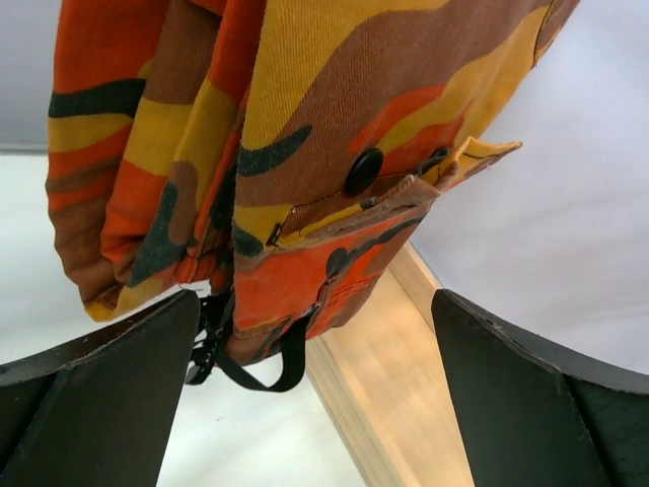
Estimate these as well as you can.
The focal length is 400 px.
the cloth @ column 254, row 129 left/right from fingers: 1.6 centimetres to the left
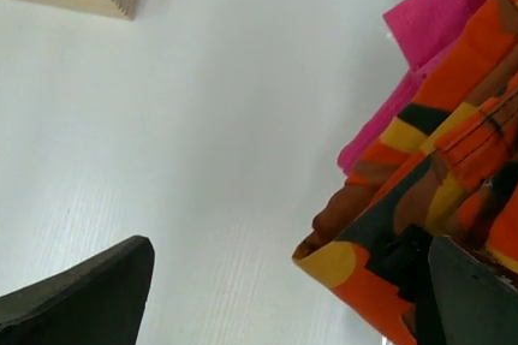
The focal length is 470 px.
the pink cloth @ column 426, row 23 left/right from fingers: 6.5 centimetres to the right
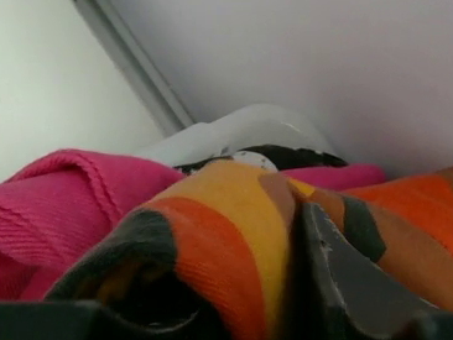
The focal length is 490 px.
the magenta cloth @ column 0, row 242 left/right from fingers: 6.4 centimetres to the left
